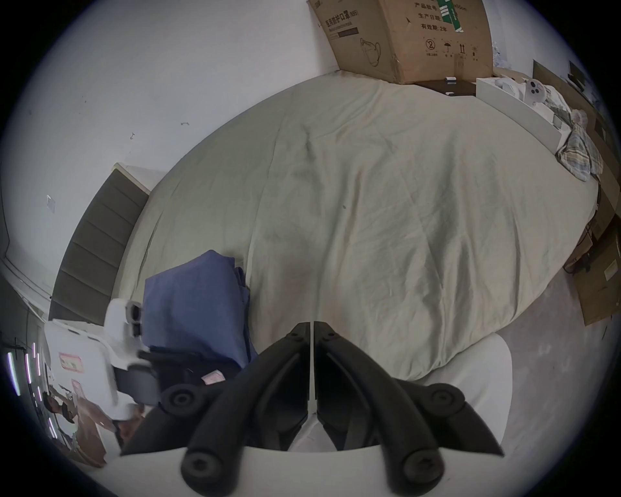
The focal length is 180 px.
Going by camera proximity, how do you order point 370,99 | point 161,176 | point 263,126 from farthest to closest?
point 161,176
point 263,126
point 370,99

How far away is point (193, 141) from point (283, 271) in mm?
1163

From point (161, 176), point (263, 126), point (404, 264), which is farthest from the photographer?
point (161, 176)

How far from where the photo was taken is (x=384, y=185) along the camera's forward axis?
0.22 m

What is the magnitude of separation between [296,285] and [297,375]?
130 mm

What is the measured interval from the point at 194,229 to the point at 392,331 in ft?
1.32

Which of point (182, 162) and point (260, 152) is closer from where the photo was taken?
point (260, 152)

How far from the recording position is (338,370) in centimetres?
6.4

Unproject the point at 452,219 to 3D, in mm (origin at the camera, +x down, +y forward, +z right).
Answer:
(-32, 162, 156)

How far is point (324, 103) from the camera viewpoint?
42.2 centimetres

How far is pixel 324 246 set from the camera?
8.18 inches

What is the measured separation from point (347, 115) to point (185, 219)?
460 millimetres

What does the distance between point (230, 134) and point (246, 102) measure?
0.40 m

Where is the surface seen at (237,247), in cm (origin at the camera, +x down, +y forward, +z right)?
(-0.3, 26.3, -11.0)

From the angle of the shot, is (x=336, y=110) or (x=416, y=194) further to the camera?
(x=336, y=110)

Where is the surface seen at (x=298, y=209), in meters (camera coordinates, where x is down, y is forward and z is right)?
(-0.055, 0.250, -0.016)

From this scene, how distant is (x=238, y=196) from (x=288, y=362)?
0.33 m

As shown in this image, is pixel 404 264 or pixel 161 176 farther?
pixel 161 176

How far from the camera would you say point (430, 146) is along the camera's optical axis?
0.22m

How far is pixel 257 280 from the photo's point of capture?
0.22m

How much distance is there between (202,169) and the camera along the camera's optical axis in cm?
52.2

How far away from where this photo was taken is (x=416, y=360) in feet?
0.42

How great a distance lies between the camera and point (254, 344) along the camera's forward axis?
0.18 metres
